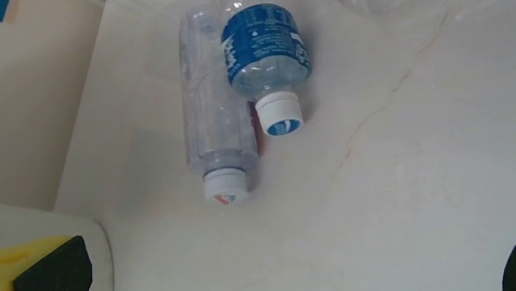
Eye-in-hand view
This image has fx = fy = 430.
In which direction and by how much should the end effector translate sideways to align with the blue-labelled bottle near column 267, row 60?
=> Something like 2.0 centimetres to the left.
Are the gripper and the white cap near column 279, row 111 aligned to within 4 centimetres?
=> Nope
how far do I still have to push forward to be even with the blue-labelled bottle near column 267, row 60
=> Estimated 21.2 centimetres.
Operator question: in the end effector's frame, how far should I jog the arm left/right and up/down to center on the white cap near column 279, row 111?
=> Shift 1.1 centimetres to the left and 6.4 centimetres down.
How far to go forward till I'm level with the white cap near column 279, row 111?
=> Roughly 19.4 centimetres.
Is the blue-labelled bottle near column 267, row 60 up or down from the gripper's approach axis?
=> Go down.
